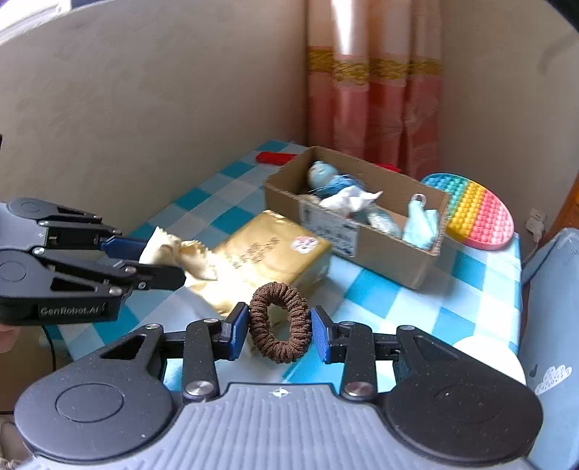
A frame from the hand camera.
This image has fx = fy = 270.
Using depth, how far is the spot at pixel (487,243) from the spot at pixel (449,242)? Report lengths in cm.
about 7.2 cm
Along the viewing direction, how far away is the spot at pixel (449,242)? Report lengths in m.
about 0.349 m
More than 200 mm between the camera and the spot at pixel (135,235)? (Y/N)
Y
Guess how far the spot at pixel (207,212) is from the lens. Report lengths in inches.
about 16.3 in
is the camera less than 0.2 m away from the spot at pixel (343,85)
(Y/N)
N
